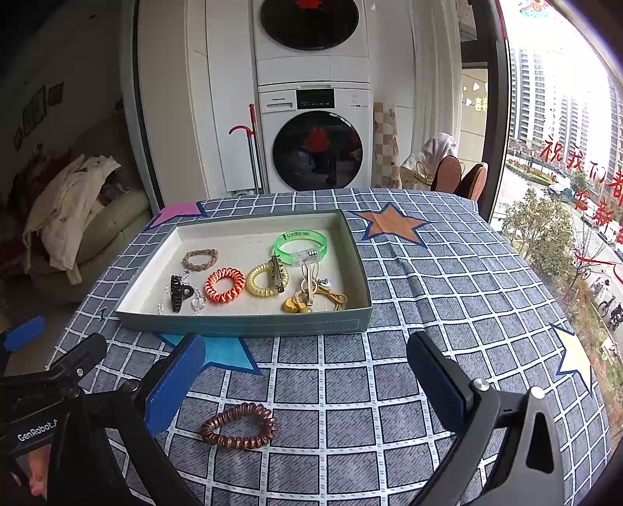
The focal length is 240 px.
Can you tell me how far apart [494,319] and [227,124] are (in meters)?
1.382

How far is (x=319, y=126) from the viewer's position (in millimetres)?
1104

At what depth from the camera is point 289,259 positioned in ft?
1.011

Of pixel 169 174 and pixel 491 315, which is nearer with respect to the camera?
pixel 491 315

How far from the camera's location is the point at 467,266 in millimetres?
290

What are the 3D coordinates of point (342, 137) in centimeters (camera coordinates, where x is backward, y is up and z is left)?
(-114.5, 68.6, -20.3)

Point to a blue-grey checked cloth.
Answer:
(447, 295)

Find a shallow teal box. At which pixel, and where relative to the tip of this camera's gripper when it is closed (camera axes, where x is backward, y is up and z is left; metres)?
(249, 326), offset (-0.087, -0.020, 0.053)

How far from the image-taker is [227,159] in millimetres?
1229

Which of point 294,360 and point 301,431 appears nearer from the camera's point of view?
point 301,431

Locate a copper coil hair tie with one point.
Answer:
(239, 426)

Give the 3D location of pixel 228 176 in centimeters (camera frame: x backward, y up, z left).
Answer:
(-129.5, 52.7, 45.1)

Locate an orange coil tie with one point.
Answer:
(225, 285)

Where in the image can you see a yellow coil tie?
(267, 280)

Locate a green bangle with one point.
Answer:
[300,243]

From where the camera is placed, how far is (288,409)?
0.555ft

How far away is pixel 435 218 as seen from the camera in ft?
1.347

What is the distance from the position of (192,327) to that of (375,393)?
184 millimetres

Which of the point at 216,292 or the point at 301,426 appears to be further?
the point at 216,292

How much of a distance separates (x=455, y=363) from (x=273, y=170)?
52.58 inches

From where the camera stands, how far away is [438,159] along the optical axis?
0.813m

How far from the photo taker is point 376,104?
1075 mm

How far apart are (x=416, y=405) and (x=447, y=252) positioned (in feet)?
0.818
